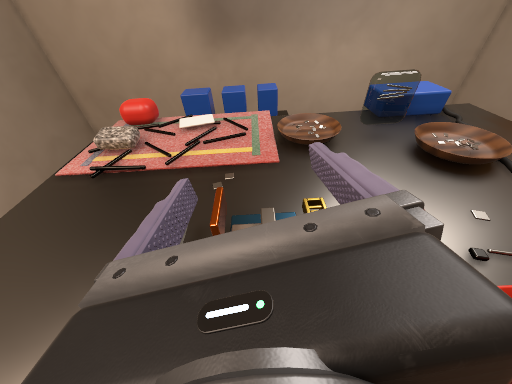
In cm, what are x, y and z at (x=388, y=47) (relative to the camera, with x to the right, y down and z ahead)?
(124.8, -136.1, 190.3)

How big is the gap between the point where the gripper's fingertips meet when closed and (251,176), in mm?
395

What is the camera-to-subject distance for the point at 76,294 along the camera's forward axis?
0.356 m

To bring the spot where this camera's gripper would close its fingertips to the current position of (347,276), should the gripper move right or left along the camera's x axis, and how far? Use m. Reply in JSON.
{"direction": "right", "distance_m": 0.027}

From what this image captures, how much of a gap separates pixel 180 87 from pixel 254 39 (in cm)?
86.4

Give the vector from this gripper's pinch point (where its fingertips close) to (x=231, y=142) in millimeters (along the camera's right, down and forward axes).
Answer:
(-82, -158, 531)

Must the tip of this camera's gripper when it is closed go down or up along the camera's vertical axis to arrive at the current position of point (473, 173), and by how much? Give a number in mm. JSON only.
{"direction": "up", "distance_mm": 32}

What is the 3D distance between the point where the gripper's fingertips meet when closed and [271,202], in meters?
0.318

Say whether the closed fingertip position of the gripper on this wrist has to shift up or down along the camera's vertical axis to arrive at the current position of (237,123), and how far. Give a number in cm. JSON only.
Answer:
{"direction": "up", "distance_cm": 25.6}

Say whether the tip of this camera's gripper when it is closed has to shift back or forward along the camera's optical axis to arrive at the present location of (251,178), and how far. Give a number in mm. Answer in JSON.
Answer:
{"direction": "forward", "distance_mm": 387}

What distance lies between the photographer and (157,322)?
5.2 cm

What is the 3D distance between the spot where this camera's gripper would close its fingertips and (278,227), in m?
0.117

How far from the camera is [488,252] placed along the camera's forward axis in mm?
368

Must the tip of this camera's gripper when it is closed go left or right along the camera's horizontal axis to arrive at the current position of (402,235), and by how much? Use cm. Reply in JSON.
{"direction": "right", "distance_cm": 4.5}

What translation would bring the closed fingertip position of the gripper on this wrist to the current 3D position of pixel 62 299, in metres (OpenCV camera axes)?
(-0.330, 0.203, 0.166)

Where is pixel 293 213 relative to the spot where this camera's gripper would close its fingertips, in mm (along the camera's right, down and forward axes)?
(85, 63, 247)

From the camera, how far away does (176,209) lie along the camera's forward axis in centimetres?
14.7

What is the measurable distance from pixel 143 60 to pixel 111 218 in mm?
2081

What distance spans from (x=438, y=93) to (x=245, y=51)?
1.680m

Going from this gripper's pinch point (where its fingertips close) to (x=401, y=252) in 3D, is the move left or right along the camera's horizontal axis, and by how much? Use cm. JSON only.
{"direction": "right", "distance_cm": 4.2}
